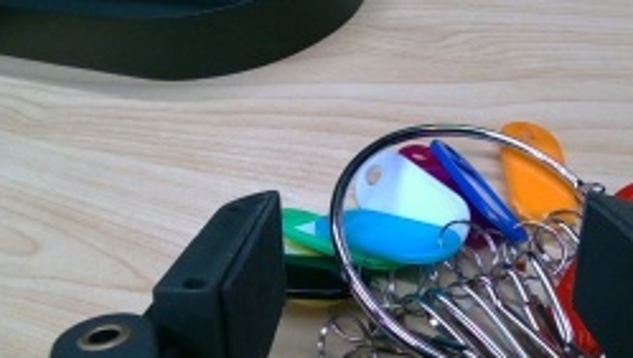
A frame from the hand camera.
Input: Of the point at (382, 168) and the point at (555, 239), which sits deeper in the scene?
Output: point at (382, 168)
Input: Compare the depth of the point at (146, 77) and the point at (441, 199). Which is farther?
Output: point at (146, 77)
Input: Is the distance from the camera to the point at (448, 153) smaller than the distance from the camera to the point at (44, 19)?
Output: yes
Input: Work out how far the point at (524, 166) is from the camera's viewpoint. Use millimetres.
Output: 171
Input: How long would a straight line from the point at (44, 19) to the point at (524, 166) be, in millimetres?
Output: 216
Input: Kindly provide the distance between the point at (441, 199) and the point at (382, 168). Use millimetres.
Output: 25
